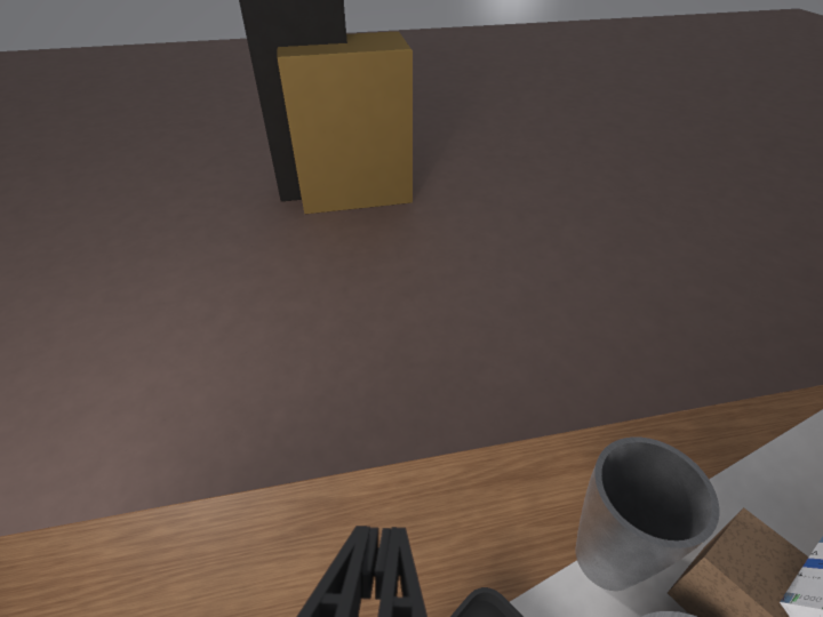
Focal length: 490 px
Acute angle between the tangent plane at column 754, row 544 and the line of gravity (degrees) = 90
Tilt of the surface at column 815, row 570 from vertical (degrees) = 31
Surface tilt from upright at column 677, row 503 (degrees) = 5
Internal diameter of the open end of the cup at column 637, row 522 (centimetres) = 6.5
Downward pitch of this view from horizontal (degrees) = 43
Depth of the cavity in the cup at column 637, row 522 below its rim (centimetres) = 11.1
